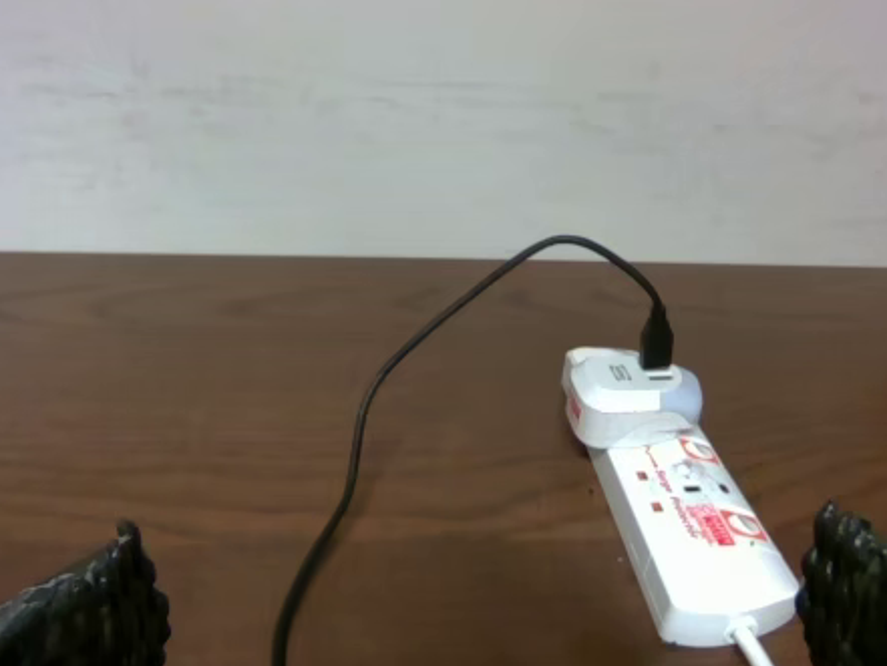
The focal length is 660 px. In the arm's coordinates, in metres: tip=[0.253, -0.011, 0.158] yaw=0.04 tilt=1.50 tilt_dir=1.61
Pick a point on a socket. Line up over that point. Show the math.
Socket: at (684, 524)
Spot straight below the gripper: below the picture
Offset right in the picture: about 0.103 m
Offset up in the picture: about 0.157 m
Picture right, in the arm's axes = (cos(yaw), sin(yaw)) = (cos(0.04), sin(0.04)) = (0.999, 0.040)
Picture up, in the arm's axes = (-sin(yaw), cos(yaw)) = (-0.040, 0.999)
Move = offset right * picture right + offset up * picture up = 0.103 * (0.999, 0.040) + 0.157 * (-0.040, 0.999) = (0.097, 0.161) m
New position = tip + move = (0.253, -0.011) + (0.097, 0.161) = (0.350, 0.150) m
Distance to move = sqrt(0.097^2 + 0.161^2) = 0.188 m
Lined up before moving (within 0.02 m)? 0.188 >= 0.02, so no
